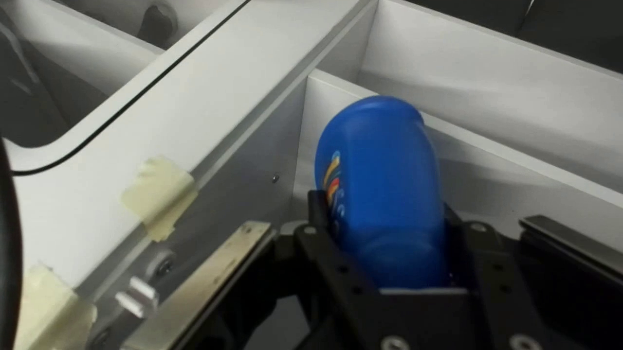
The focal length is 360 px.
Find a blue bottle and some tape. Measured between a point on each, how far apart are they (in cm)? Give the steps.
Blue bottle: at (377, 173), depth ≈ 14.1 cm
Tape: at (161, 195), depth ≈ 13.4 cm
Offset in the image plane ≈ 8.3 cm
Depth offset = 14.1 − 13.4 = 0.7 cm
Total distance = √(offset in the image plane² + depth offset²) = √(8.3² + 0.7²) = 8.3 cm
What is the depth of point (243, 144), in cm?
16.9
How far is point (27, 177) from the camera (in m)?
0.129
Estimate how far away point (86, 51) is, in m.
0.241
